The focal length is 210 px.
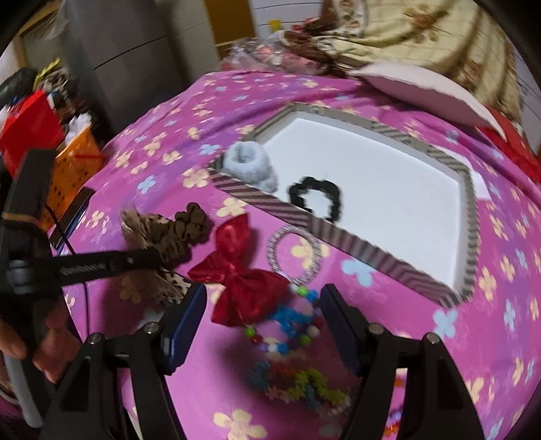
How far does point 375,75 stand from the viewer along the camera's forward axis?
0.335 meters

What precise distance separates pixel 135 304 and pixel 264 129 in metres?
0.309

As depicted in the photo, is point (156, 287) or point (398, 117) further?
point (398, 117)

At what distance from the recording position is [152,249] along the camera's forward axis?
181 millimetres

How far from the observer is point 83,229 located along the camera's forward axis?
277mm

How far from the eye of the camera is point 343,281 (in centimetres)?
18.3

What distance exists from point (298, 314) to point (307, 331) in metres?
0.017

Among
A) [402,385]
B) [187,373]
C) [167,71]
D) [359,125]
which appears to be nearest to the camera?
[402,385]

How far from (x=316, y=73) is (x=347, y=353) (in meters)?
0.884

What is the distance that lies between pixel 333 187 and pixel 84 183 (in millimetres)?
568

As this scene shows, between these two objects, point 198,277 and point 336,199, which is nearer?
point 198,277

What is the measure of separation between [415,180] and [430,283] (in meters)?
0.171

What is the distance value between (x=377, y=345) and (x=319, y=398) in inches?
4.32

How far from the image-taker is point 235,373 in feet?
0.467

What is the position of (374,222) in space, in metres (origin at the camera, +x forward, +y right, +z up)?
(0.216, 0.118, -0.001)

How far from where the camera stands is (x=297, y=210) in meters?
0.197

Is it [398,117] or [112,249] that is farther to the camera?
[398,117]

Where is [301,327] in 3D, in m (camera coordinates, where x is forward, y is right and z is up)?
(0.157, 0.027, -0.089)

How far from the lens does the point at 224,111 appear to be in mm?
458

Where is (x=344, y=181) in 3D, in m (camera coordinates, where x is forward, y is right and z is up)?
(0.258, 0.096, 0.050)

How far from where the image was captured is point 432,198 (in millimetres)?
226

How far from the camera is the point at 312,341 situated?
0.504 ft

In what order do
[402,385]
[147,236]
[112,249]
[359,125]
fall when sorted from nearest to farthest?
[402,385] → [147,236] → [112,249] → [359,125]
